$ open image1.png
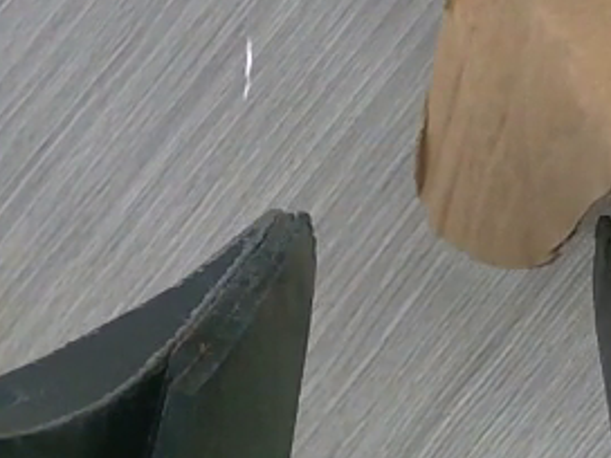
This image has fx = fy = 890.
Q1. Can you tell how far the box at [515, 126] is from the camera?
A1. 12.4 cm

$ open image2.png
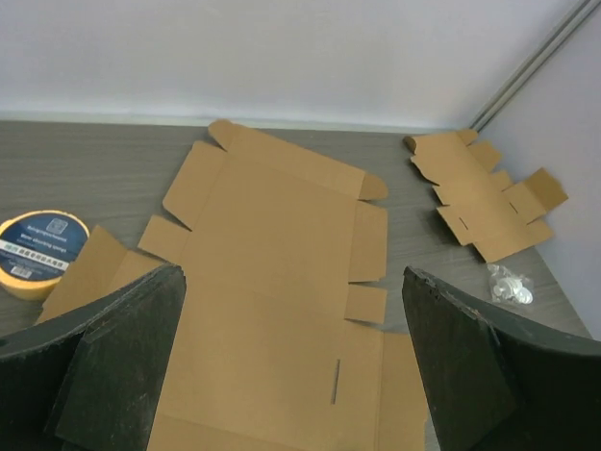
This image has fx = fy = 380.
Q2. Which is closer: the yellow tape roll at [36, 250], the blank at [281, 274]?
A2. the yellow tape roll

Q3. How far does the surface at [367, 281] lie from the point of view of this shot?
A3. 61.2 cm

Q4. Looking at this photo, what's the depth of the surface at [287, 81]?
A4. 70.0 cm

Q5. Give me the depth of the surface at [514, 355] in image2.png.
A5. 7.3 cm

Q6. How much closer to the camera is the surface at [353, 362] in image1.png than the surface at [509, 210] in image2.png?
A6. 51.7 cm

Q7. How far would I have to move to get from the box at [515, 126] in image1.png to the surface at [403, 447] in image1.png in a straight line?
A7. 20.8 cm

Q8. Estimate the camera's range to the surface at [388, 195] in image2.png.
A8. 73.6 cm

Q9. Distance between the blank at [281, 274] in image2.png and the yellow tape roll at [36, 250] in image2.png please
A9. 31.3 cm

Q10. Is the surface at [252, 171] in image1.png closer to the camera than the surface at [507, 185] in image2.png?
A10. yes

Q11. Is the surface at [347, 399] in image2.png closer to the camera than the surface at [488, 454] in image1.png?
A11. no

